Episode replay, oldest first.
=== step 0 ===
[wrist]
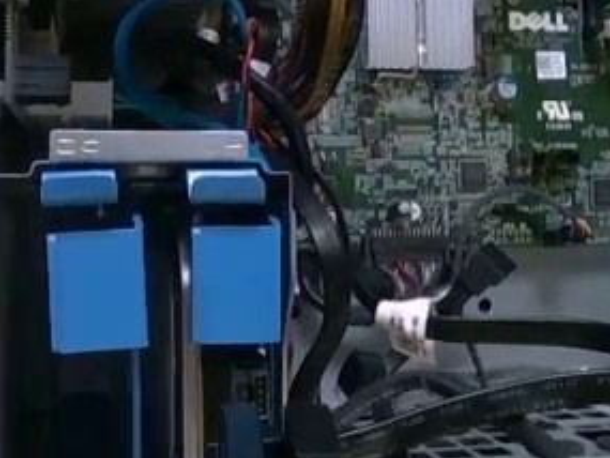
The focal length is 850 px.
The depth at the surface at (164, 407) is 20.4 cm.
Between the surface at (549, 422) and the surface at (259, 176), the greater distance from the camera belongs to the surface at (549, 422).
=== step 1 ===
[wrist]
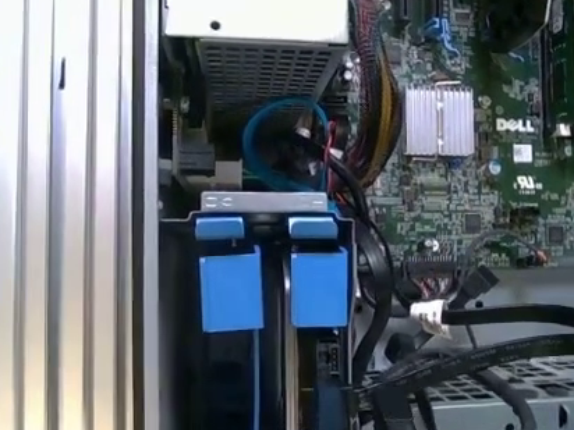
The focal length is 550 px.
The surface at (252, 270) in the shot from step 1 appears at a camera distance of 19.1 cm.
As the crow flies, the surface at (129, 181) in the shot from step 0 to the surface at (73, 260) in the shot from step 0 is 2.2 cm.
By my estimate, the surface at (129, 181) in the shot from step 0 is 18.5 cm from the camera.
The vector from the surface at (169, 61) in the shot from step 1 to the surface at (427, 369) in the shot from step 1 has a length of 14.3 cm.
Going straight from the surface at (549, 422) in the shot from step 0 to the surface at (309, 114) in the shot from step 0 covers 13.8 cm.
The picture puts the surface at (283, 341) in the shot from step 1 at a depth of 20.0 cm.
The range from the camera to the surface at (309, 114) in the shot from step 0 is 27.3 cm.
